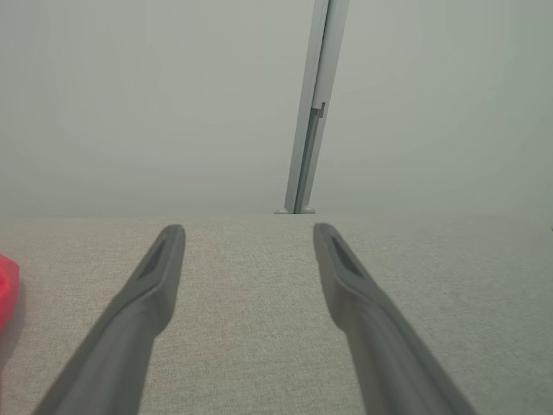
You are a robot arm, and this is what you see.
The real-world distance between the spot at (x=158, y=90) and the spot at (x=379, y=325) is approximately 65.7 centimetres.
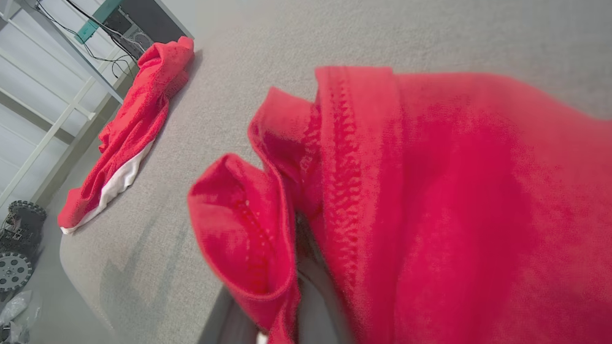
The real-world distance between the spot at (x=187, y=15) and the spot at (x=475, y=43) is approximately 95.4 centimetres.
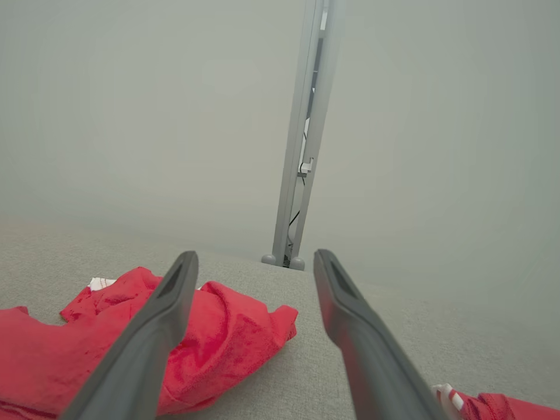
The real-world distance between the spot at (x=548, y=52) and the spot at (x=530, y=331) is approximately 51.4 centimetres.
